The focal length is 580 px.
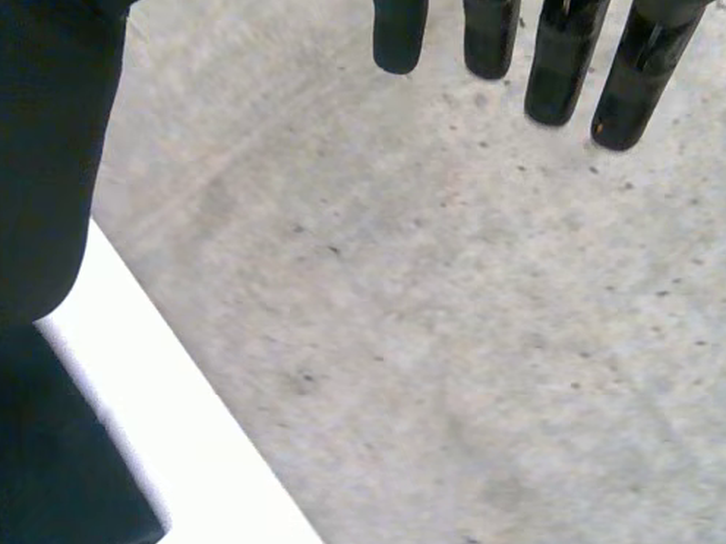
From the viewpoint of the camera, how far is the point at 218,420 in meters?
0.504

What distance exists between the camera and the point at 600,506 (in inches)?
19.00

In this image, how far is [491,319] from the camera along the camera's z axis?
50.2 cm

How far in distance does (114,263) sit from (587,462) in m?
0.457

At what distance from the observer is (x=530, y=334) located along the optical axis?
0.497 metres

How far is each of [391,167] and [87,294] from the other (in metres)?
0.277

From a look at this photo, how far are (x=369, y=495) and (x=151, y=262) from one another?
0.967ft

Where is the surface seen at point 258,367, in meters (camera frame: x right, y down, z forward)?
(-0.095, 0.088, 0.531)

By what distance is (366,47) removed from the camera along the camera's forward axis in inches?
20.81

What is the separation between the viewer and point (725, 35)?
18.96 inches

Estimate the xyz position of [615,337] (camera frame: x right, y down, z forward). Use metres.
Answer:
(0.216, 0.056, 0.486)

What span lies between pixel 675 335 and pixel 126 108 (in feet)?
1.779

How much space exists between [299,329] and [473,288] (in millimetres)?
161

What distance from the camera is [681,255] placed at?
0.480 meters

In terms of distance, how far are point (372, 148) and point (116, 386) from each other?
290 millimetres

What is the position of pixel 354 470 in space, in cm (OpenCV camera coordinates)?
(-0.7, 17.7, 51.4)

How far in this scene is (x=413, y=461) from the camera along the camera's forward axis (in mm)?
507

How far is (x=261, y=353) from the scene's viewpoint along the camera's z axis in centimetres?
53.1
